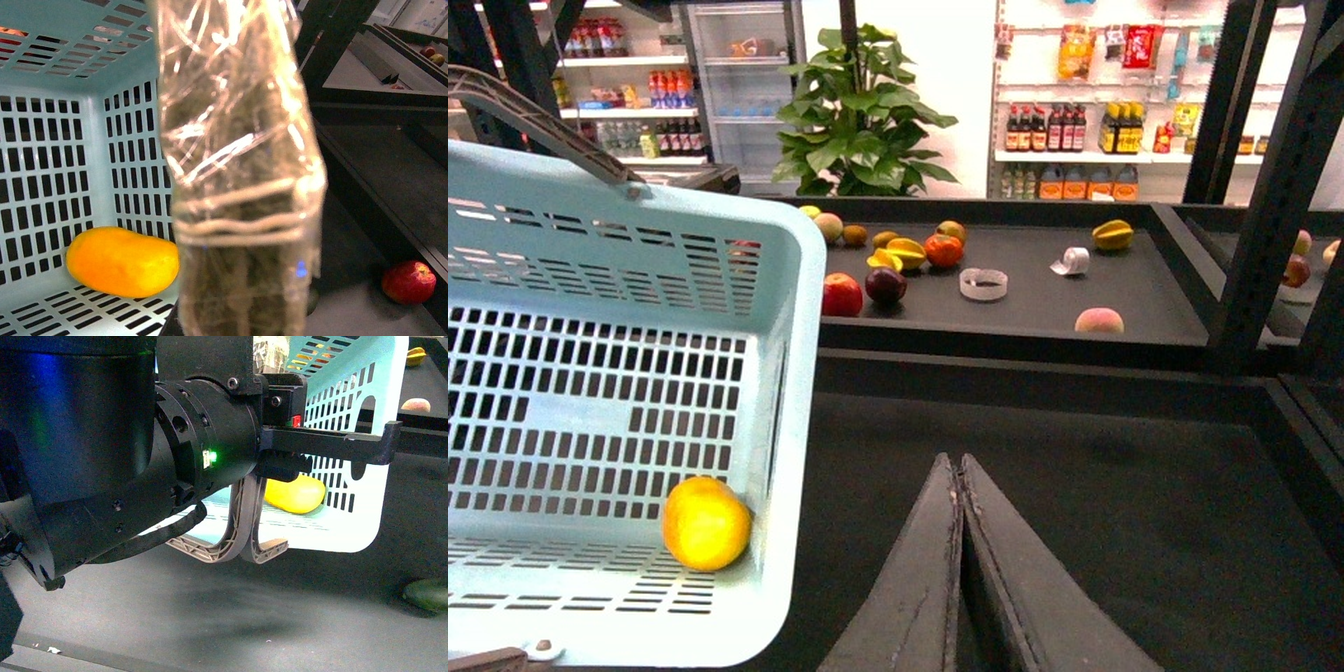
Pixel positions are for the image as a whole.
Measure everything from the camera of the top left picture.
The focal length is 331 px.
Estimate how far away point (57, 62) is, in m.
0.260
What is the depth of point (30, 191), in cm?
30.5
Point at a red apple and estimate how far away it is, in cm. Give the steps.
Location: (408, 281)
Endpoints: (408, 260), (408, 305)
Span in pixels = 305 - 260 = 45 px
True span ~ 9.0 cm
Depth = focal length * true span / span in pixels = 331 * 9.0 / 45 = 66.2 cm
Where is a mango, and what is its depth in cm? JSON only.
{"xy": [121, 260], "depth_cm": 28.4}
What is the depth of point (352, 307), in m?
0.646
